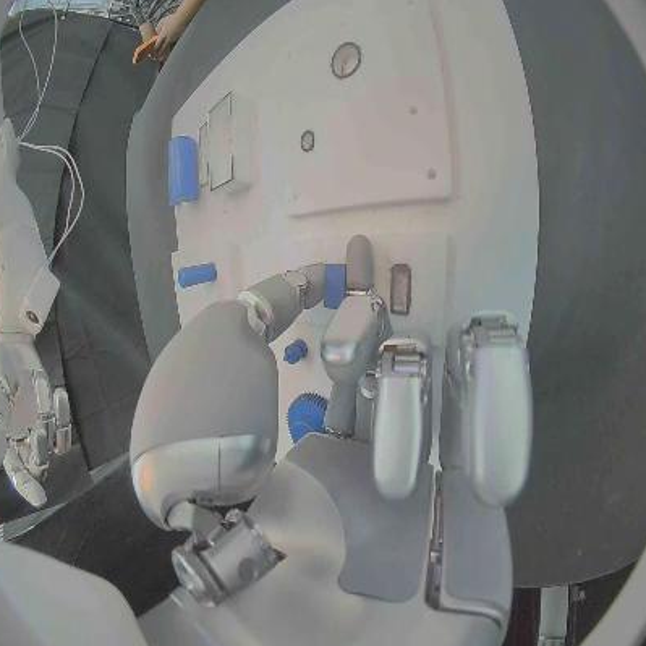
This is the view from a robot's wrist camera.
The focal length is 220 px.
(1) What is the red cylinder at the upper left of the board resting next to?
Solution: The cylinder is blue, not red; it's beside a pale rectangular block.
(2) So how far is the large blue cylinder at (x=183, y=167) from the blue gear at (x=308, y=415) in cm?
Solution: 25.3
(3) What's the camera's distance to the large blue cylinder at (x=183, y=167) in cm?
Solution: 19.7
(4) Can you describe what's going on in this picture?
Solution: A grey and silver robot hand reaches over a white board on a dark table, with a blue block at its fingertips. Several blue parts, including cylinders and gears, lie along the board's left side, and the board has holes and slots in it. Another robot hand is visible at the left, and part of a person shows at the top.
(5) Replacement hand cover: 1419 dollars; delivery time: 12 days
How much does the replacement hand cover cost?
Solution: 1419 dollars
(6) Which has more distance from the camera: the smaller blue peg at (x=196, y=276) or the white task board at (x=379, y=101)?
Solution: smaller blue peg
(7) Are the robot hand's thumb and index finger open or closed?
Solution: Closed on a blue block.
